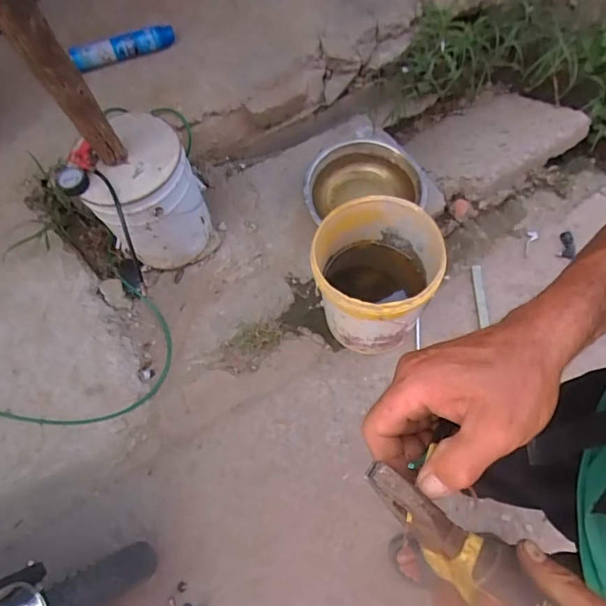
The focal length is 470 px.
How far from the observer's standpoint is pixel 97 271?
146.2cm

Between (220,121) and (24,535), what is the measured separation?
4.448ft

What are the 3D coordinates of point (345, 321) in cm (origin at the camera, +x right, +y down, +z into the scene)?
(11.1, 4.8, 122.2)

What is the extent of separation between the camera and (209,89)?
63.87 inches

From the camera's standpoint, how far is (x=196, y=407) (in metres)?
1.343

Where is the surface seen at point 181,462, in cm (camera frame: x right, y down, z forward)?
(-33.2, 43.7, 129.3)

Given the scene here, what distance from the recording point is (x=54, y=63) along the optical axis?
0.925 metres

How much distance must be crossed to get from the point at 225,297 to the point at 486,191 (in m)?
0.970

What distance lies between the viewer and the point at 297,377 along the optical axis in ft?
4.438

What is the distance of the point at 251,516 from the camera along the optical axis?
48.57 inches

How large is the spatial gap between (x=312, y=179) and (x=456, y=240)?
0.510 meters

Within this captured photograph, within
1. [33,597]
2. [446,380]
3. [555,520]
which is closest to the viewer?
[446,380]

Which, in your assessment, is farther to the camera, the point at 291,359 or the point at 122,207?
the point at 291,359

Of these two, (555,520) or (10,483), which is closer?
(555,520)

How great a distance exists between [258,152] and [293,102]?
21.5 centimetres

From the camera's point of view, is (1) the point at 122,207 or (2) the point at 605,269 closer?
(2) the point at 605,269

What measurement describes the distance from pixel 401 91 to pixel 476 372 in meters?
1.800

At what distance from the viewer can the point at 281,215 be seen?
160.1cm

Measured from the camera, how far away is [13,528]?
4.046 feet

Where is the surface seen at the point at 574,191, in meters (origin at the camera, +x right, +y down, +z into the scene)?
(0.933, -0.383, 1.623)

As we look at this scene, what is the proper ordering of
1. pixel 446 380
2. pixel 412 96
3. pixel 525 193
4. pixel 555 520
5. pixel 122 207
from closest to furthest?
1. pixel 446 380
2. pixel 555 520
3. pixel 122 207
4. pixel 525 193
5. pixel 412 96

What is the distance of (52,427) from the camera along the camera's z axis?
49.63 inches
